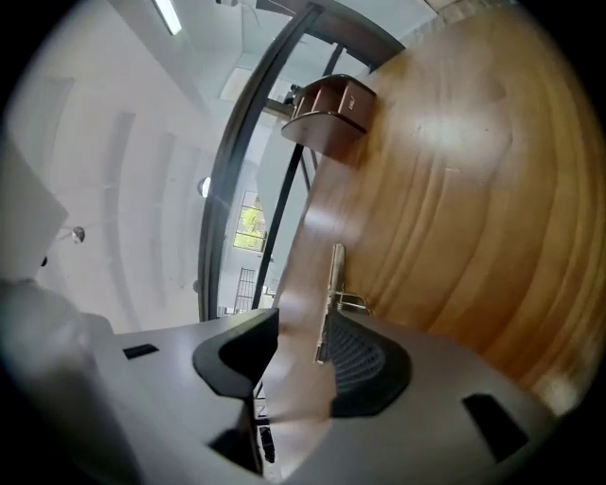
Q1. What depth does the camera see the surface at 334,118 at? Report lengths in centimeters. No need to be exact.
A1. 20 cm

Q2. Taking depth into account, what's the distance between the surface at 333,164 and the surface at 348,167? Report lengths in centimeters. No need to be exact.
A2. 8 cm

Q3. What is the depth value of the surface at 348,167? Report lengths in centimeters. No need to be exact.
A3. 26 cm

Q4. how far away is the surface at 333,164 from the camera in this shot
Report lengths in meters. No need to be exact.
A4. 0.33 m

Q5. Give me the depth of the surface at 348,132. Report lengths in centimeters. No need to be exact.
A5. 22 cm

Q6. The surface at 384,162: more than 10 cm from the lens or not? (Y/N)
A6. Y

